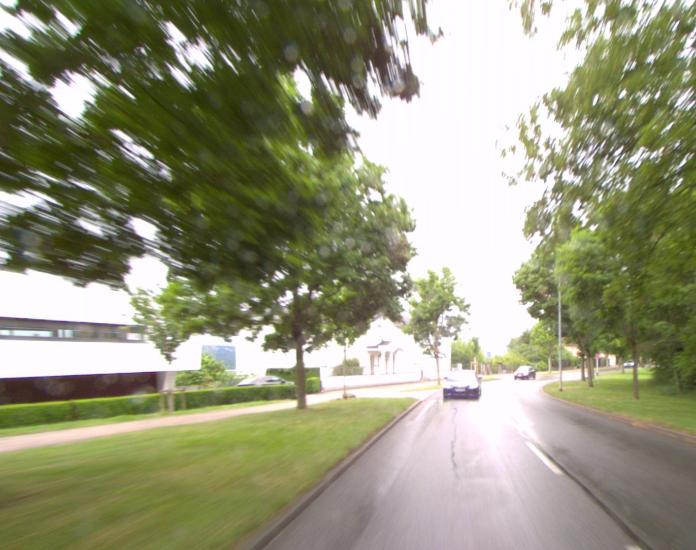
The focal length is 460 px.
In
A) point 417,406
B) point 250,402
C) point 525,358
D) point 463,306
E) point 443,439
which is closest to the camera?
point 443,439

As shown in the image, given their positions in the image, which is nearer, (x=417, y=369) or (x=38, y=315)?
(x=38, y=315)

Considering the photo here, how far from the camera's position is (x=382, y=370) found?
48131mm

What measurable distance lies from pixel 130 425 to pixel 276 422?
5.21m

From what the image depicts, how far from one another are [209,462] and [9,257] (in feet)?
11.8

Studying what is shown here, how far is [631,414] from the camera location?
12.0 metres

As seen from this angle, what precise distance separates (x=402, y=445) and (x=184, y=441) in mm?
4473

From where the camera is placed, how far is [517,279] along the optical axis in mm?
28413

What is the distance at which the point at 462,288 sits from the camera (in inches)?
1477

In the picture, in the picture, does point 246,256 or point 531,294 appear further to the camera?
point 531,294

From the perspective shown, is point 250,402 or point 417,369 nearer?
point 250,402

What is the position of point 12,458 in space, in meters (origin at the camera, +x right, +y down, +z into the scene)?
(-6.00, 3.47, 9.56)

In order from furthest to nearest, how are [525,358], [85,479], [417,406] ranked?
[525,358], [417,406], [85,479]

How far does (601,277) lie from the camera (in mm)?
17284

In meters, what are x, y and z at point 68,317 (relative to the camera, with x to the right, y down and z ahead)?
(-13.90, 2.53, 27.81)

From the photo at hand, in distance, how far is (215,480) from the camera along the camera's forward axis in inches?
245

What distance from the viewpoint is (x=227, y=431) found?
1158 cm

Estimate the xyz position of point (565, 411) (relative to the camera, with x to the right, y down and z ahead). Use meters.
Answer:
(7.94, 4.81, 15.13)

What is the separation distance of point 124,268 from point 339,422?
23.7 ft

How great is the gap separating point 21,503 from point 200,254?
11.4 feet

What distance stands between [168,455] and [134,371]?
23.4 meters

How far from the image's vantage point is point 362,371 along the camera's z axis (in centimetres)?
4286

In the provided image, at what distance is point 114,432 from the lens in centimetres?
1392
